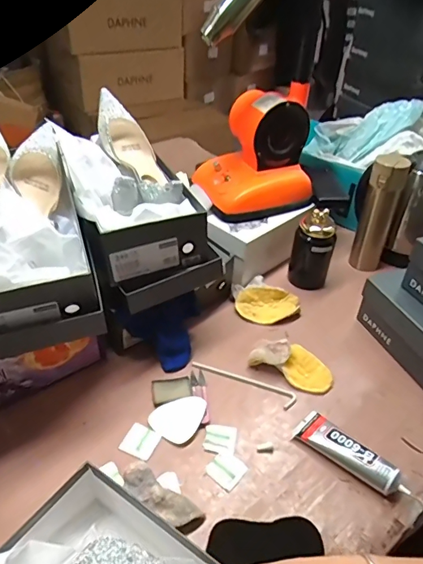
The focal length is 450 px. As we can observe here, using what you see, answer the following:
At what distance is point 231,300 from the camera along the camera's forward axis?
0.851 m

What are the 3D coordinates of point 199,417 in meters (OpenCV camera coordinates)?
(-0.018, 0.197, 0.652)

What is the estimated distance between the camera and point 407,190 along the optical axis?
0.877 m

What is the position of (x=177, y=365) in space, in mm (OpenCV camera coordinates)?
(-54, 134, 724)

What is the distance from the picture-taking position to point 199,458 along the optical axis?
0.612 m

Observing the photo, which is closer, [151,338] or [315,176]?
[151,338]

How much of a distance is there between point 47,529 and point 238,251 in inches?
20.70

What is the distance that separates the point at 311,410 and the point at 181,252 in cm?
30.8

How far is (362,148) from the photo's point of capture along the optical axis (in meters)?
1.009

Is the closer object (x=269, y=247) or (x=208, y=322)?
(x=208, y=322)

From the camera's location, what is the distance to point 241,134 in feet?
2.884

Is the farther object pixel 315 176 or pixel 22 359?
pixel 315 176

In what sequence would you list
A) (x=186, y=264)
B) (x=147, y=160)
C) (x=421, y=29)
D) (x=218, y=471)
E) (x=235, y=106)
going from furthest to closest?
(x=421, y=29), (x=235, y=106), (x=147, y=160), (x=186, y=264), (x=218, y=471)

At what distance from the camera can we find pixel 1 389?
633mm

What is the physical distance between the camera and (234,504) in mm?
564

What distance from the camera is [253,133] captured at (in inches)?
33.22

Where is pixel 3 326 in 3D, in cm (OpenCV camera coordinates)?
(-24.9, 5.3, 53.9)

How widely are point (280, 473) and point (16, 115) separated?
2436 millimetres

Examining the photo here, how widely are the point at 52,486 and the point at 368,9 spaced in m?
1.243

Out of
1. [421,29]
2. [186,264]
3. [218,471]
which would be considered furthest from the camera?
[421,29]

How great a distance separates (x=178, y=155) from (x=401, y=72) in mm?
636

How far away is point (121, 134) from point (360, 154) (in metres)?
0.543

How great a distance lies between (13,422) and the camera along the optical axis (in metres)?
0.646
